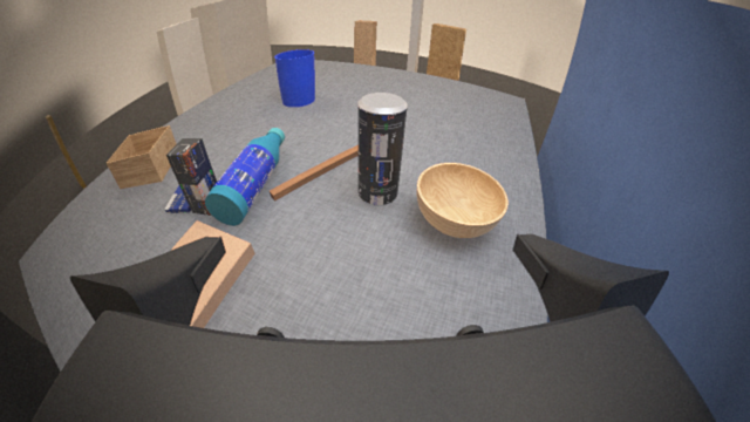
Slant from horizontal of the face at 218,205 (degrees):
90
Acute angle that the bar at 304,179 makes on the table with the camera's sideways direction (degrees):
46
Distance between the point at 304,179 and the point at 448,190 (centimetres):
20
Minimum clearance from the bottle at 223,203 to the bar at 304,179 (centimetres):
1
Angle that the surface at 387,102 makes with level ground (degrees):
1
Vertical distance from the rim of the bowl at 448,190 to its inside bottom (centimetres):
5
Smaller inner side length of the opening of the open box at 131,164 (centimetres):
9
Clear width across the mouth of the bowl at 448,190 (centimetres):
10
